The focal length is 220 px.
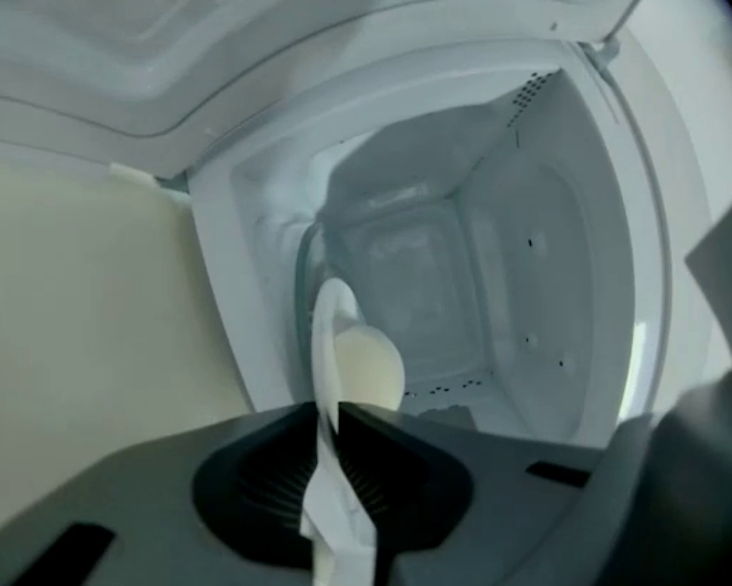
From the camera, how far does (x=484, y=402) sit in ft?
0.819

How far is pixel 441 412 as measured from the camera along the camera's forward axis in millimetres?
253

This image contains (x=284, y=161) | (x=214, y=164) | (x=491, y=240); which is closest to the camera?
(x=214, y=164)

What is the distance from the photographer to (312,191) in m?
0.166

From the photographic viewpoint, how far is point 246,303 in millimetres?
99

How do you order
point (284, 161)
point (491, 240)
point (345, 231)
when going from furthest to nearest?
point (345, 231) → point (491, 240) → point (284, 161)

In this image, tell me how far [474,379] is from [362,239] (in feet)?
0.859

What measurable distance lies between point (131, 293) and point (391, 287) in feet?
0.934

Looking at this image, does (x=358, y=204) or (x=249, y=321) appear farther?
(x=358, y=204)

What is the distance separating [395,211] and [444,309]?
0.153m

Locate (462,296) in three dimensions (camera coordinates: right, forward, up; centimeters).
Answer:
(13.8, 30.2, -0.5)

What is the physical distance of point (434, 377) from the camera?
319 mm

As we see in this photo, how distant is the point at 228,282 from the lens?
0.314ft

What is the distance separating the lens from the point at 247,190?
100mm

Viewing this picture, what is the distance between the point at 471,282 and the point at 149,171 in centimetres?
34.2

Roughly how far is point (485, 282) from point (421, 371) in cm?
15.9

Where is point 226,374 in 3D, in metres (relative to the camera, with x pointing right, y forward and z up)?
(-0.087, 0.113, -0.052)

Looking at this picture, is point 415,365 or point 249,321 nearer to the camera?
point 249,321

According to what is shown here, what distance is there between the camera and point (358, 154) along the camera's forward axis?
15.7cm

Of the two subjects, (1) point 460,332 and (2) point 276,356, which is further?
(1) point 460,332

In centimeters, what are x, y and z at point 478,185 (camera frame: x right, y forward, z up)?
(12.7, 21.8, 11.7)

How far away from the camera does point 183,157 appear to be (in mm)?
69

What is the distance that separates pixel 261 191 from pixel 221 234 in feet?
0.129
